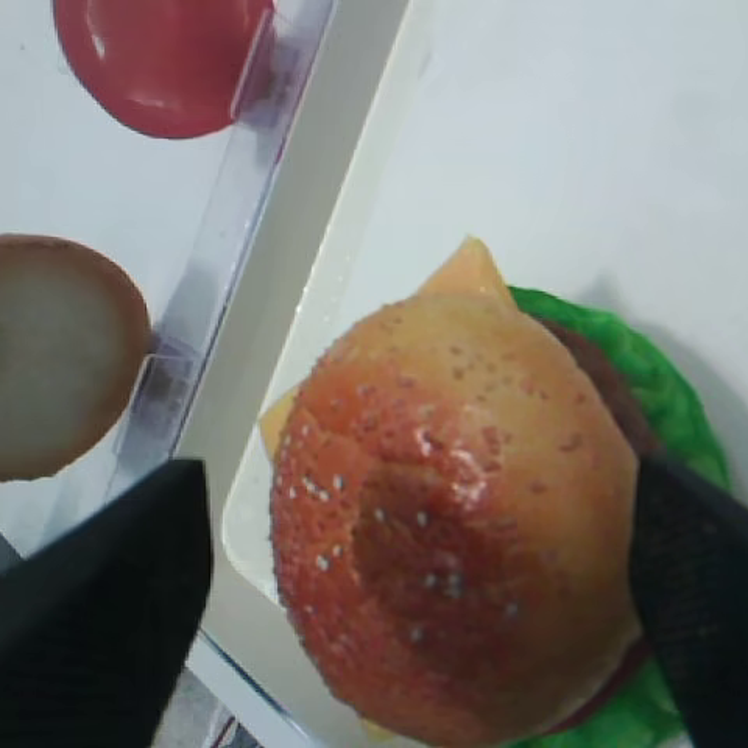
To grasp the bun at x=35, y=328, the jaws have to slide left.
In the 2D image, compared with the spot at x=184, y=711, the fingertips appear higher.
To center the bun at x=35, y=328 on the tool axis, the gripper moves 13.7 cm left and 2.5 cm down.
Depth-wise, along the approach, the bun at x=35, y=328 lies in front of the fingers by 15.3 cm.
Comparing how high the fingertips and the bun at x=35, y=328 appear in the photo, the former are lower.
